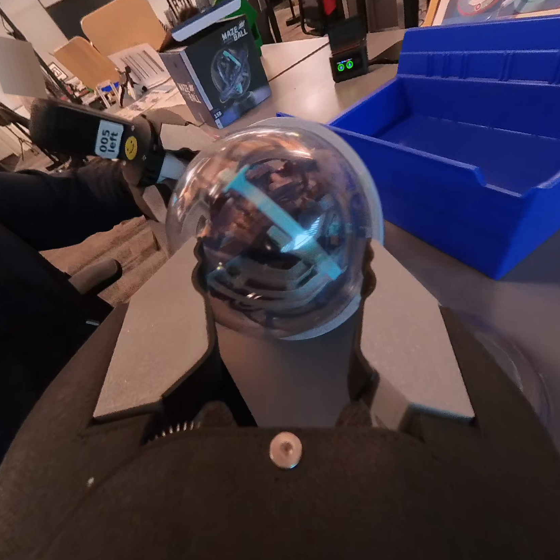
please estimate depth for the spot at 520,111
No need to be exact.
28 cm
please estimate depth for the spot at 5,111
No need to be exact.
329 cm
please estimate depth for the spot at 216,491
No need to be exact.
5 cm
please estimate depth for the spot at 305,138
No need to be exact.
14 cm
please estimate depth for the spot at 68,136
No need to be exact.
25 cm
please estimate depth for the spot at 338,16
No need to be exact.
223 cm
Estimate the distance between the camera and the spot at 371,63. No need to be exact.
55 cm
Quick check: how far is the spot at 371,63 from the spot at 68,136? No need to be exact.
59 cm
